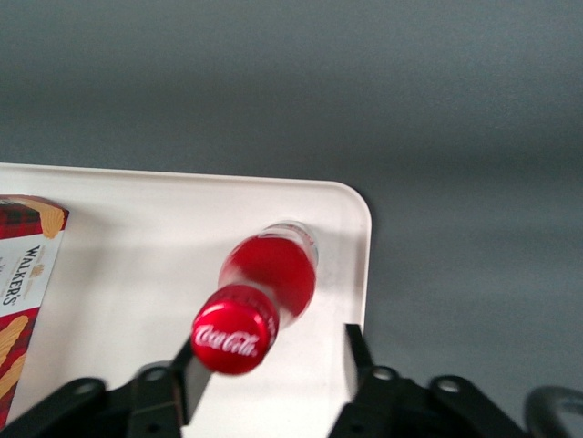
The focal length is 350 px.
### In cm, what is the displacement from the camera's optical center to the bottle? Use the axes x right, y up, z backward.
(-1.2, -2.4, -15.1)

